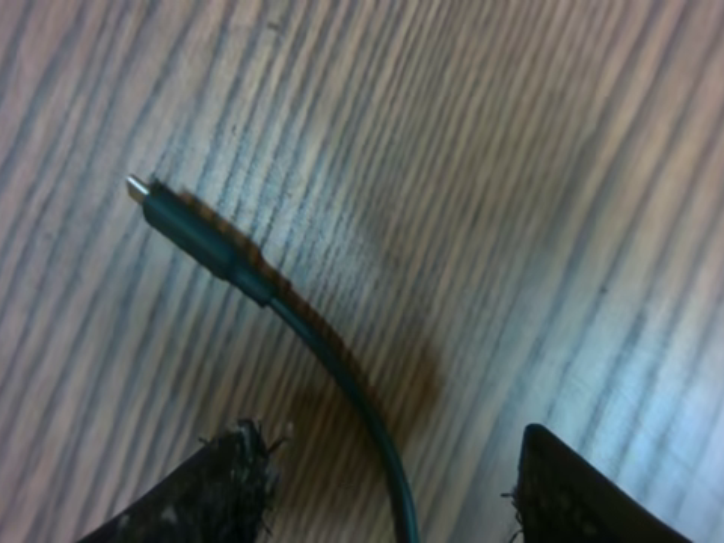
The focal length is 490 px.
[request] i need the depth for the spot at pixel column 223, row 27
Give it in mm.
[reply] 115 mm
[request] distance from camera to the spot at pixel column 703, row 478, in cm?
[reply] 12.0 cm
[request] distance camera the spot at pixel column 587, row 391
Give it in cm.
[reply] 11.9 cm
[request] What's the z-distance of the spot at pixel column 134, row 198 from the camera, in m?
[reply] 0.118 m
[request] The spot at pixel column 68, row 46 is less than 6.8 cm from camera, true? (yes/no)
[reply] No
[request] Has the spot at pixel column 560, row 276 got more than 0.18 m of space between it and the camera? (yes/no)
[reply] No
